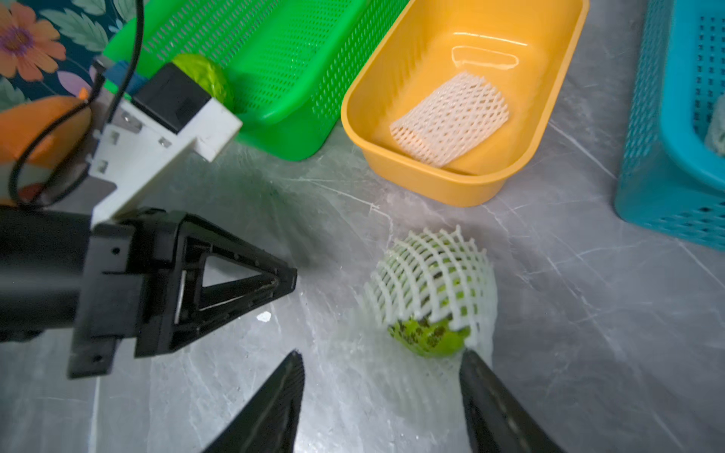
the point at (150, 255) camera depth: 12.7cm
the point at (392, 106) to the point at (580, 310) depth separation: 9.8cm
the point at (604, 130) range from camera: 24.8cm
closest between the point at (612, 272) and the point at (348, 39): the point at (612, 272)
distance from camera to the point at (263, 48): 38.9cm
